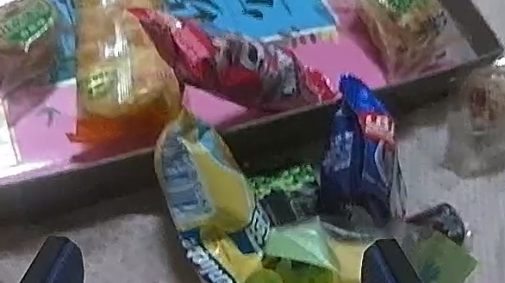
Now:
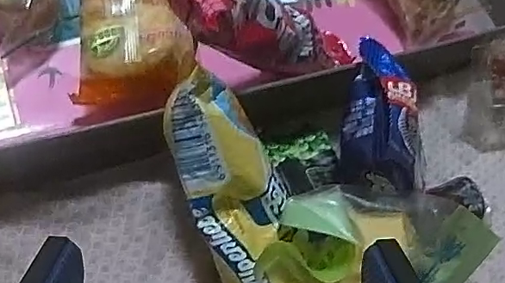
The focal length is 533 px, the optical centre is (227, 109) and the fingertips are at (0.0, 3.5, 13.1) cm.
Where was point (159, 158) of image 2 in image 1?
[151, 192]
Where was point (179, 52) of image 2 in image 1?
[168, 93]
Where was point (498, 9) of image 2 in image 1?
[478, 39]
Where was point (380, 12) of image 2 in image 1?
[363, 46]
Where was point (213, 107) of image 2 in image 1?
[199, 146]
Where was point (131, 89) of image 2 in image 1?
[124, 128]
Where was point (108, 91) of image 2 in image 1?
[103, 130]
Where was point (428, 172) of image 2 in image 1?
[409, 200]
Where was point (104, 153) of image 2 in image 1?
[101, 188]
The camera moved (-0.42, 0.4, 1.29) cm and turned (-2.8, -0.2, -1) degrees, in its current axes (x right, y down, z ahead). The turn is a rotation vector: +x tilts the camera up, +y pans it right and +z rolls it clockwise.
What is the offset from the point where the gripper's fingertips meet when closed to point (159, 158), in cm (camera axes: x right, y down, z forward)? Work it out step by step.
Same point in image 1: (151, 192)
Lens distortion: small
With the camera's turn undone = (151, 192) rotated by (2.8, 0.2, 1) degrees = (152, 164)
Shift in x = 152 - 159 = -7 px, too small to triangulate
Depth by eye ≈ 19.8 cm
Right of the camera = (x - centre x) * depth / focal length = (159 - 227) * 19.8 / 533 = -2.5 cm
Down from the camera = (y - centre y) * depth / focal length = (158 - 109) * 19.8 / 533 = 1.8 cm
From the fingertips = (right, down, depth) - fingertips = (-2.5, 1.8, 19.8) - (0.0, 3.5, 13.1) = (-2.5, -1.7, 6.7) cm
Is that point where the fingertips would close? no
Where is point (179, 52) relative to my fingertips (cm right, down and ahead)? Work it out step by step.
Same point in image 1: (168, 93)
Lens distortion: small
With the camera's turn undone = (168, 93) rotated by (2.8, 0.2, 1) degrees = (170, 66)
Shift in y = 66 - 52 = 14 px
Pixels from centre = 66 - 109 = -43 px
Depth = (focal length * move down - pixels from centre * move ahead) / shift = (533 * 0.4 - (-43) * 1.29) / 14 = (213.2 - (-55.47)) / 14 = 268.67 / 14 = 19.2 cm
Right of the camera = (x - centre x) * depth / focal length = (179 - 227) * 19.2 / 533 = -1.7 cm
Down from the camera = (y - centre y) * depth / focal length = (52 - 109) * 19.2 / 533 = -2.1 cm
From the fingertips = (right, down, depth) - fingertips = (-1.7, -2.1, 19.2) - (0.0, 3.5, 13.1) = (-1.7, -5.6, 6.1) cm
Is that point where the fingertips would close? no
